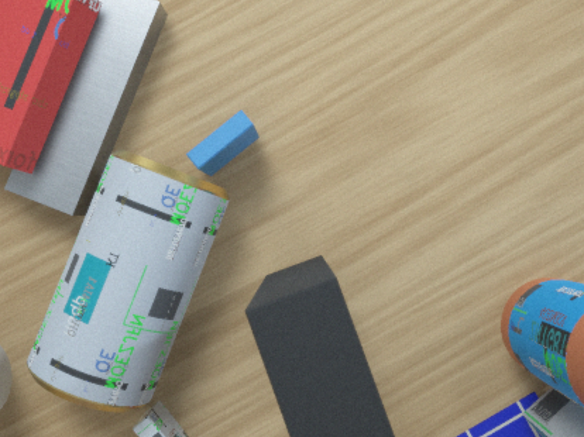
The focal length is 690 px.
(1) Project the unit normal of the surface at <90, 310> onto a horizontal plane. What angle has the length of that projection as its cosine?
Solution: roughly 80 deg
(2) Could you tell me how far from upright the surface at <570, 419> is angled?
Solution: roughly 0 deg
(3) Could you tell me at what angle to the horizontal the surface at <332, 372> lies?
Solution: roughly 0 deg
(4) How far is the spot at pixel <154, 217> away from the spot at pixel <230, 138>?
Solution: roughly 55 mm
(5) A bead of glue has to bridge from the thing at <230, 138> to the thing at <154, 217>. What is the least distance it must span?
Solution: roughly 4 mm
